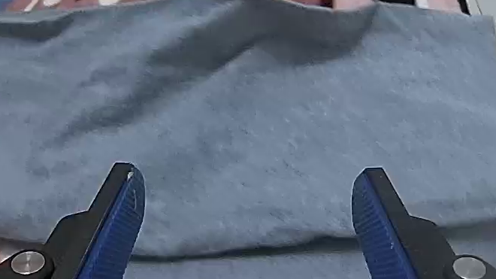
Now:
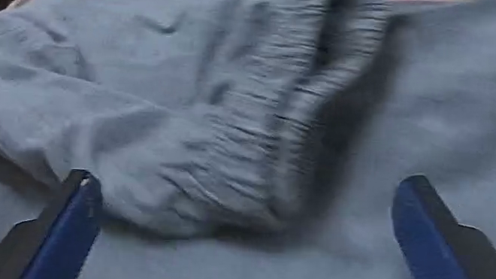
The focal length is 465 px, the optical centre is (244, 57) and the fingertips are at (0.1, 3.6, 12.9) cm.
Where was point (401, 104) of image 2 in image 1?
[85, 76]
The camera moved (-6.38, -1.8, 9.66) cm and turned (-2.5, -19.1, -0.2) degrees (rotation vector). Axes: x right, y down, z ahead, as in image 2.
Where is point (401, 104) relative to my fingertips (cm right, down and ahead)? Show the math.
Match in image 1: (85, 76)
Lens distortion: too large to triangulate
Depth by eye ~ 16.3 cm
Right of the camera ~ 5.8 cm
Down from the camera ~ 1.7 cm
Offset = (right, down, depth) - fingertips = (5.8, 1.7, 16.3) - (0.1, 3.6, 12.9) = (5.7, -1.9, 3.4) cm
Between the fingers? no
